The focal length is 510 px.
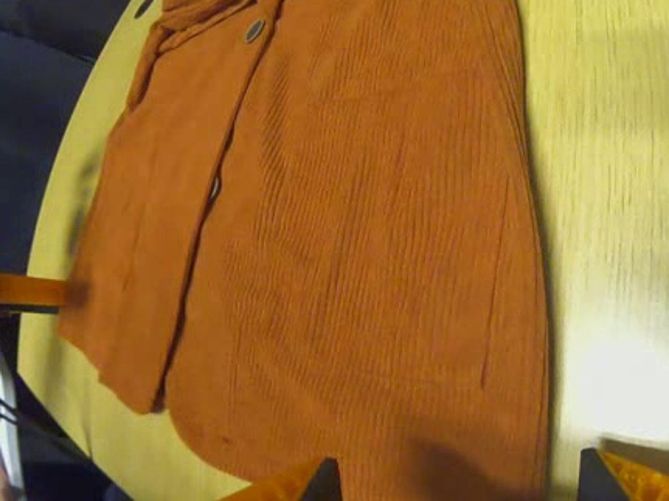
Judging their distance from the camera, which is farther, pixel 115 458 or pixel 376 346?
pixel 115 458

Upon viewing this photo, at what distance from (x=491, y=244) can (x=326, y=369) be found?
9.2 cm

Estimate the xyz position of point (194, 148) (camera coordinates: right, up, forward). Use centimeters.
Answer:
(-10.1, 8.0, 33.6)

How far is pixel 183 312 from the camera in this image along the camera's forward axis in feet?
0.970

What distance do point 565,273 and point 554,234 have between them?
0.017 meters

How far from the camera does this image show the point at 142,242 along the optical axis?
0.359 meters

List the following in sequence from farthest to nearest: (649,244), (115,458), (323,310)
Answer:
1. (115,458)
2. (323,310)
3. (649,244)

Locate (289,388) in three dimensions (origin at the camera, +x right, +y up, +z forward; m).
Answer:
(-0.023, -0.070, 0.218)

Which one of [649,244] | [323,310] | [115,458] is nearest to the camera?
[649,244]

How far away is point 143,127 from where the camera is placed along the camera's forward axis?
16.76 inches

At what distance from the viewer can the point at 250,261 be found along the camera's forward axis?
0.260 metres

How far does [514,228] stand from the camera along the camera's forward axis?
0.170m

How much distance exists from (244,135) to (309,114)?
55 millimetres

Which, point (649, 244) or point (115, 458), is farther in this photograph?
point (115, 458)

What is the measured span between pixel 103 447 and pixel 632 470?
421mm

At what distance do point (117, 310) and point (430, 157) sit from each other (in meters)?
0.289

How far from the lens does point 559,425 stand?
14.9 centimetres

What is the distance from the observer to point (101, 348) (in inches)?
15.04

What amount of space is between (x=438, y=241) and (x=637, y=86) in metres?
0.107

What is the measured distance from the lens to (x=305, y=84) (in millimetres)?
276

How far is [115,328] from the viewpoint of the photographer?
1.194 ft

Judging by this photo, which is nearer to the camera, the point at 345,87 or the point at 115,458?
the point at 345,87

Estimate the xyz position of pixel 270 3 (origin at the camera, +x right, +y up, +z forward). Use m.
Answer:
(-0.060, 0.210, 0.337)
